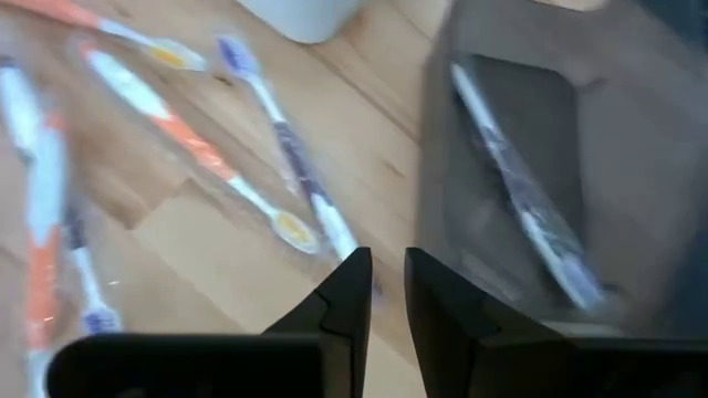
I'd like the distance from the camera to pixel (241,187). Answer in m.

0.210 m.

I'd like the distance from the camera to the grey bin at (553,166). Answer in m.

0.248 m.

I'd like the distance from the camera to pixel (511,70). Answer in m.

0.261 m.

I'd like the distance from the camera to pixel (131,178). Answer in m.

0.201 m.

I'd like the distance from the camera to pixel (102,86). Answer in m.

0.209 m.

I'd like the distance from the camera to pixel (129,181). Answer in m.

0.200 m.

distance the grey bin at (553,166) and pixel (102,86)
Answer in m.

0.292 m.

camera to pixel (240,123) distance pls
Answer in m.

0.220 m.

